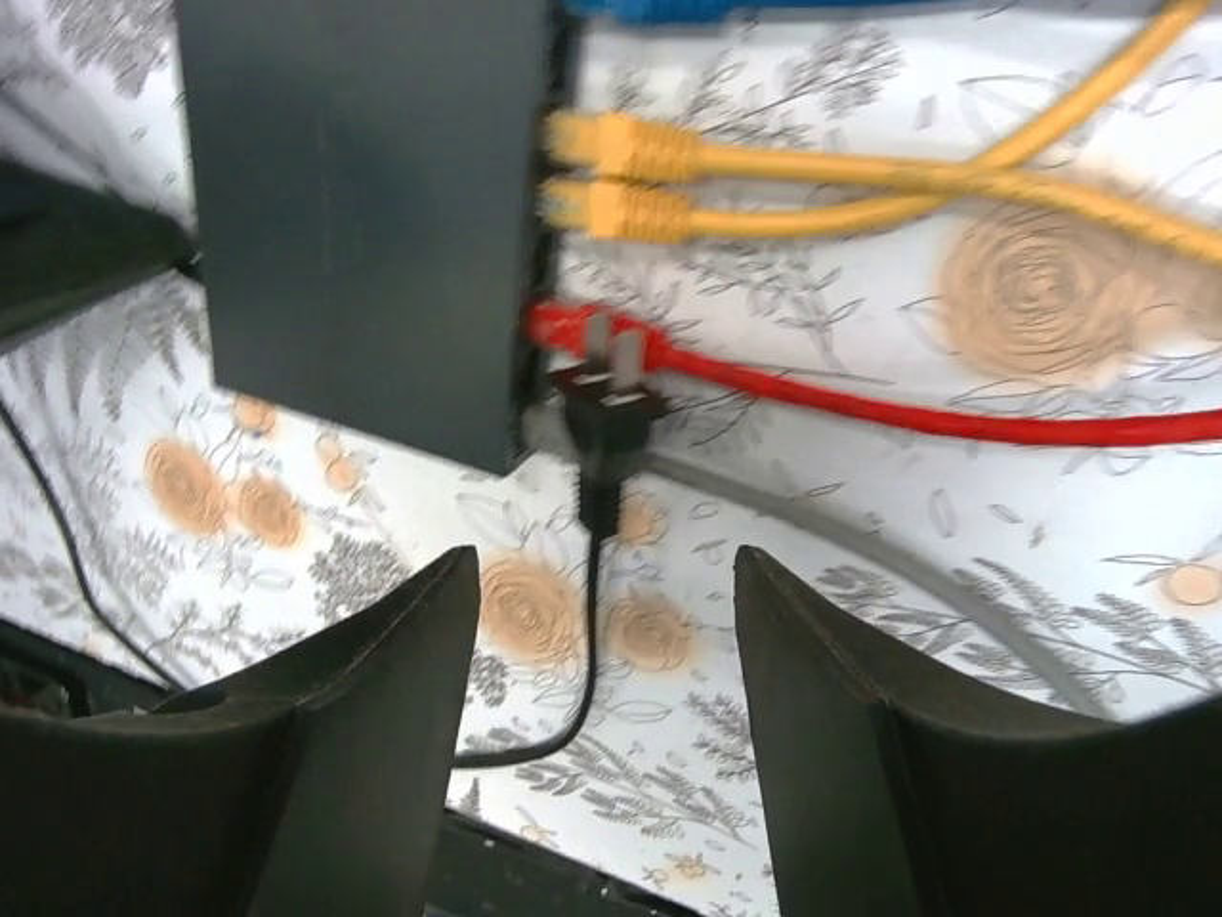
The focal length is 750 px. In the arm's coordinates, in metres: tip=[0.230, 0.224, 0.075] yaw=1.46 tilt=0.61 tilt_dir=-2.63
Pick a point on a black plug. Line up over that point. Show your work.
Black plug: pixel (606, 411)
Going straight down, the gripper lands at: (694, 457)
Gap right in the picture ~ -0.011 m
Gap up in the picture ~ 0.021 m
Picture right, in the arm's axes = (cos(yaw), sin(yaw)) = (cos(1.46), sin(1.46)) = (0.111, 0.994)
Picture up, in the arm's axes = (-sin(yaw), cos(yaw)) = (-0.994, 0.111)
Move = gap right * picture right + gap up * picture up = -0.011 * (0.111, 0.994) + 0.021 * (-0.994, 0.111) = (-0.022, -0.009) m
Target = tip + move = (0.230, 0.224) + (-0.022, -0.009) = (0.208, 0.215) m
Distance to move = sqrt((-0.022)**2 + (-0.009)**2) = 0.024 m
Already lined up (within 0.02 m)? 0.024 >= 0.02, so no
